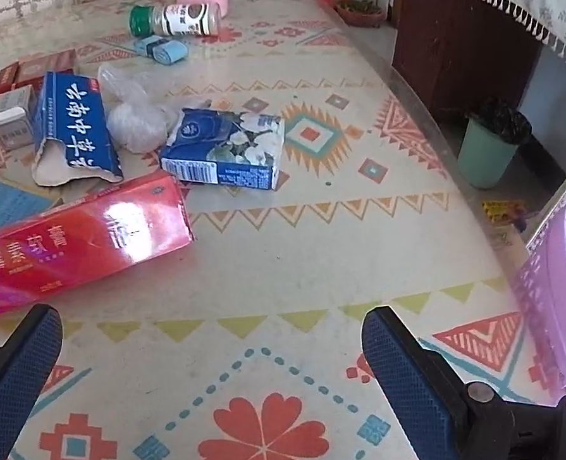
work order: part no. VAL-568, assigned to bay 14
Q: Tell me the distance between the camera and the floral tissue pack at pixel (226, 149).
A: 230 millimetres.
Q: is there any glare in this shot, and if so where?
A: yes, on the shiny red box
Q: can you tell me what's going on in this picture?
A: a gripper is reaching over a table with a colorful geometric pattern, with boxes, a plastic bag and a bottle lying on it and a bin on the floor beside it.
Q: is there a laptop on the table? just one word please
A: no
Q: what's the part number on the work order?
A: VAL-568
